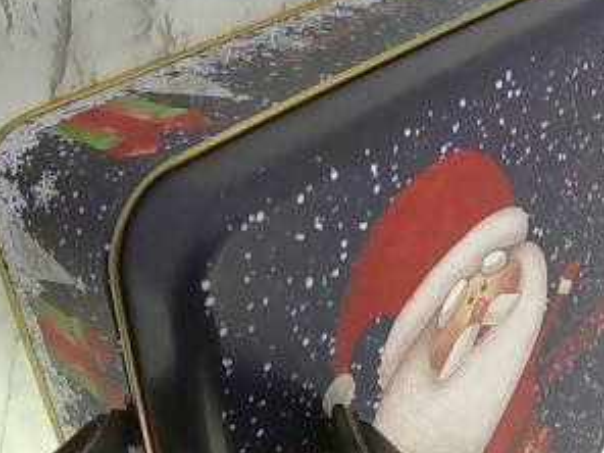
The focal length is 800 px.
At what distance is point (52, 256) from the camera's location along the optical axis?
0.133 meters

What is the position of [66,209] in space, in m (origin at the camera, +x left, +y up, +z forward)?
(0.038, 0.003, 0.127)

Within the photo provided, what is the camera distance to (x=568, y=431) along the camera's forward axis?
244mm

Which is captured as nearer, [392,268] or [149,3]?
[392,268]

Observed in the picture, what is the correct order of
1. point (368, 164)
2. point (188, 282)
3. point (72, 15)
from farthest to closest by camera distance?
point (72, 15) → point (368, 164) → point (188, 282)

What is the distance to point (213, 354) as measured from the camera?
0.119 meters

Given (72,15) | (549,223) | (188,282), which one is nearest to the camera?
(188,282)

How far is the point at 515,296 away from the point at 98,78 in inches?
4.09

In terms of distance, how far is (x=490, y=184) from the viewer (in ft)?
0.541

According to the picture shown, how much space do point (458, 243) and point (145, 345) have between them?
0.070 metres

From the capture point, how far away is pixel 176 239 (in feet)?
0.373

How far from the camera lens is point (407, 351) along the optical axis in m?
0.159

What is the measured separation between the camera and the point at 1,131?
149 millimetres

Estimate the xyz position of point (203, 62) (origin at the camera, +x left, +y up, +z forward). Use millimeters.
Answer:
(20, 33, 166)

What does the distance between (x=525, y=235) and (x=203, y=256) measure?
0.306 feet

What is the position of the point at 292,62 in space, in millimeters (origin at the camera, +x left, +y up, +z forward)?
(2, 30, 156)

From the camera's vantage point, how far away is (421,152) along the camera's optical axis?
14.4cm

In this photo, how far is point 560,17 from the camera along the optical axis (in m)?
0.173

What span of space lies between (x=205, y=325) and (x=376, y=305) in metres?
0.041

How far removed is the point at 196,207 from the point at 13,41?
0.058 m

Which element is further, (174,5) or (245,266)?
(174,5)

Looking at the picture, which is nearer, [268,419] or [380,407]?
[268,419]

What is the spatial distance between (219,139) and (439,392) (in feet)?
0.264
